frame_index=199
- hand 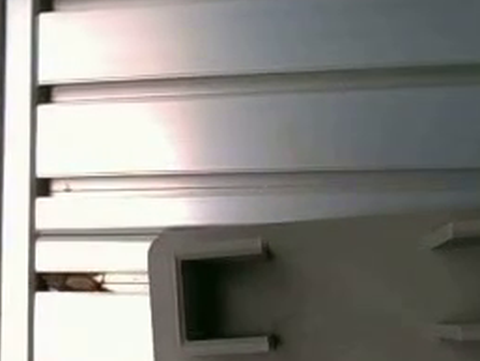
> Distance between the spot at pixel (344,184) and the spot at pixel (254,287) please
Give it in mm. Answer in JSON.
{"value_mm": 53}
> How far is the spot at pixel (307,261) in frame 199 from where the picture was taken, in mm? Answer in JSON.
{"value_mm": 287}
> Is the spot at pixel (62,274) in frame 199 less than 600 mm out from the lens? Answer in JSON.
{"value": true}
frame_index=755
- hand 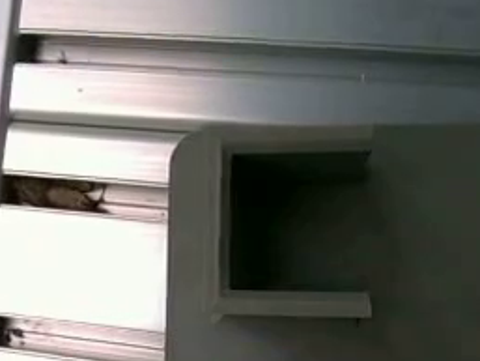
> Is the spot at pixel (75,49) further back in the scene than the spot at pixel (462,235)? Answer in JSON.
{"value": true}
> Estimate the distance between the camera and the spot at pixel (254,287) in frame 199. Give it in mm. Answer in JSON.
{"value_mm": 287}
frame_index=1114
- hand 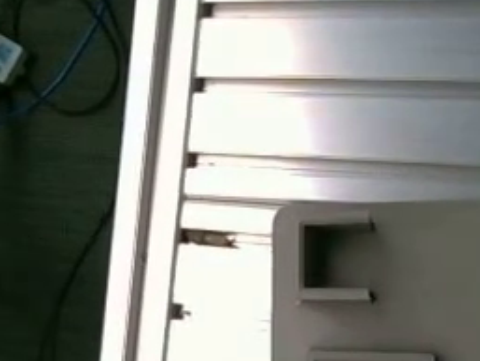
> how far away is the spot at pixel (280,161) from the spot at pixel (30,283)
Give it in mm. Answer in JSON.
{"value_mm": 893}
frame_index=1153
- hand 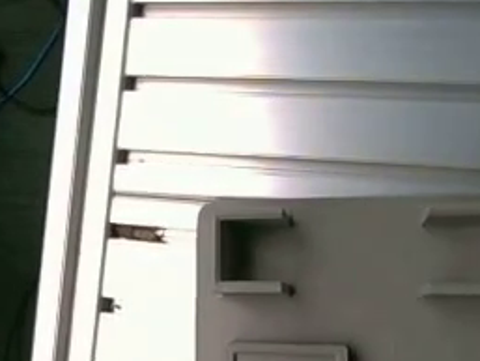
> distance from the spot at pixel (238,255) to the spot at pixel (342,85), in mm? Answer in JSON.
{"value_mm": 96}
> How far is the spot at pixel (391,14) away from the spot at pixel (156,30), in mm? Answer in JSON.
{"value_mm": 116}
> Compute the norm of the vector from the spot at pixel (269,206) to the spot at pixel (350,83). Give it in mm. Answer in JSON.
{"value_mm": 70}
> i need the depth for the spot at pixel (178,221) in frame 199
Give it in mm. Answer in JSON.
{"value_mm": 301}
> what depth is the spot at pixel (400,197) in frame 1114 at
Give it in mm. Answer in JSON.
{"value_mm": 363}
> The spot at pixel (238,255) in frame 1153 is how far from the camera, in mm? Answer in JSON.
{"value_mm": 358}
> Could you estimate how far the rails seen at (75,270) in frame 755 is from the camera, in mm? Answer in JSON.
{"value_mm": 193}
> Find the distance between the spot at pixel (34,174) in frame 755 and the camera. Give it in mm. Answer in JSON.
{"value_mm": 199}
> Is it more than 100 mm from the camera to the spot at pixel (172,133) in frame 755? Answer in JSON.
{"value": true}
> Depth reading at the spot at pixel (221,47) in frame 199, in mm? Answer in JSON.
{"value_mm": 312}
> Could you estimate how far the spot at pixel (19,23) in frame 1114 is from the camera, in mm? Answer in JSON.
{"value_mm": 1260}
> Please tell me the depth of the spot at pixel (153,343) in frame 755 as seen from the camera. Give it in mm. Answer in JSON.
{"value_mm": 189}
